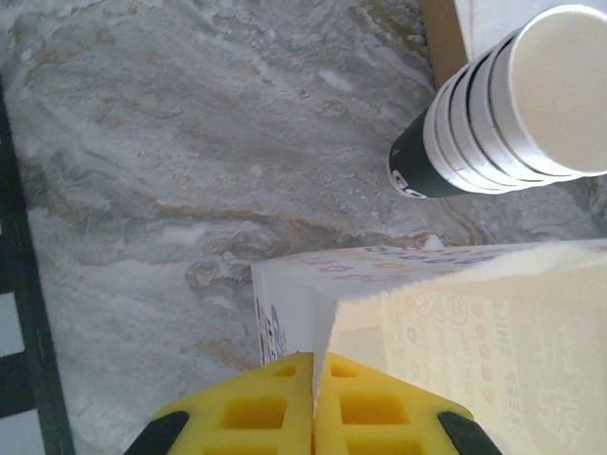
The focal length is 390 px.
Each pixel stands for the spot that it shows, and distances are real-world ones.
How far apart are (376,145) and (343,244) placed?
99mm

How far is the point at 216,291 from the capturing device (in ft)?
1.057

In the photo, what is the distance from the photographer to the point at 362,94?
362 mm

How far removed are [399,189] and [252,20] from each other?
0.669 ft

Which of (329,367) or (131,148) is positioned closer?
(329,367)

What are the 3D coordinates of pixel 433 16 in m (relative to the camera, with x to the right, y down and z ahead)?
(0.122, -0.199, 0.359)

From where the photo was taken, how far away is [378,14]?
1.221 ft

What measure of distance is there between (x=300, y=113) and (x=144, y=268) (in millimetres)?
190

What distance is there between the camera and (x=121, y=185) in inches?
12.39

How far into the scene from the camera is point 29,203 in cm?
30.1

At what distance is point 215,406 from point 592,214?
18.38 inches

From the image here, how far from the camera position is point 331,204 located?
1.139 ft

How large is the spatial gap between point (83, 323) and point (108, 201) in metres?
0.099

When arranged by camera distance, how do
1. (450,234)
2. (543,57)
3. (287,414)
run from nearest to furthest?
(287,414) → (543,57) → (450,234)

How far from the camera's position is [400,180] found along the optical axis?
333 mm

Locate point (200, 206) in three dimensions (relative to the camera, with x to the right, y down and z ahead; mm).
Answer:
(-87, -17, 325)

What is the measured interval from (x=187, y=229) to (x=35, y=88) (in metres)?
0.165

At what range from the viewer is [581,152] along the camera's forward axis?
0.630ft

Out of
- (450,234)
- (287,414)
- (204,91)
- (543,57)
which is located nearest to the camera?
(287,414)

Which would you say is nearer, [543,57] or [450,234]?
[543,57]

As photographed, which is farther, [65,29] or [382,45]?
[382,45]

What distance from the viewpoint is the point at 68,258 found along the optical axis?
0.302m

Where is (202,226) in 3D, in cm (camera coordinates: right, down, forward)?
(-8.5, -0.1, 32.4)
